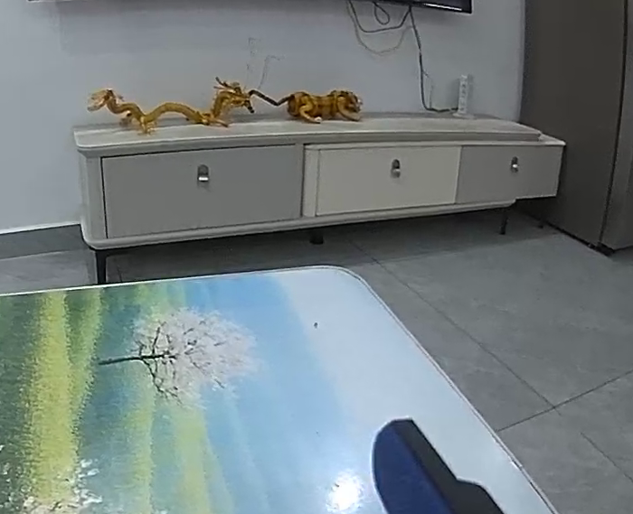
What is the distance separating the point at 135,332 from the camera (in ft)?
1.428

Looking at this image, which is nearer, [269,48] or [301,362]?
[301,362]

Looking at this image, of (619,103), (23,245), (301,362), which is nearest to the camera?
(301,362)

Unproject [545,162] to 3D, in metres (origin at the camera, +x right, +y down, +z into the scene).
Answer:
(0.936, -0.370, 2.078)

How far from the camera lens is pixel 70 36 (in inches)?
56.62

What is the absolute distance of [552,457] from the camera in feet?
3.228

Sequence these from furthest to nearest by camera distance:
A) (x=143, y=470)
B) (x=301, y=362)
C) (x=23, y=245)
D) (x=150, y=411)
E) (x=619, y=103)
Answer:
1. (x=619, y=103)
2. (x=23, y=245)
3. (x=301, y=362)
4. (x=150, y=411)
5. (x=143, y=470)

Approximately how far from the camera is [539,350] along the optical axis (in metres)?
1.346

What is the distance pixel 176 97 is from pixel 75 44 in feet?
1.179

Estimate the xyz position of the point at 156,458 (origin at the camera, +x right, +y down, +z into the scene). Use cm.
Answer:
(-9.2, 12.3, 31.0)

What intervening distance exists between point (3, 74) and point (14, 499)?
4.992 feet

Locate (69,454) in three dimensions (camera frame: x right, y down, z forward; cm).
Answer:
(-14.6, 12.2, 29.9)

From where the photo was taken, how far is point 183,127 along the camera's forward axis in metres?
1.544

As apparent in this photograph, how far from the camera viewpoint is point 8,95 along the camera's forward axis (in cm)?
142.4

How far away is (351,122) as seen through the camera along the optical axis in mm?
1778

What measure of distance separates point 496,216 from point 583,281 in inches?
23.73

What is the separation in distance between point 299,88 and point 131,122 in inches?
23.44

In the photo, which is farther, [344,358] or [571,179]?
[571,179]

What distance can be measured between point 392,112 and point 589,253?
3.124 feet

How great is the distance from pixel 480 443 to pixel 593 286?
5.367ft

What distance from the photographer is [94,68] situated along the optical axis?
1509 millimetres

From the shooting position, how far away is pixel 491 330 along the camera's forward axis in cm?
143.8

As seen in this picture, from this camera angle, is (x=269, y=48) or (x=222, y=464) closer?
(x=222, y=464)
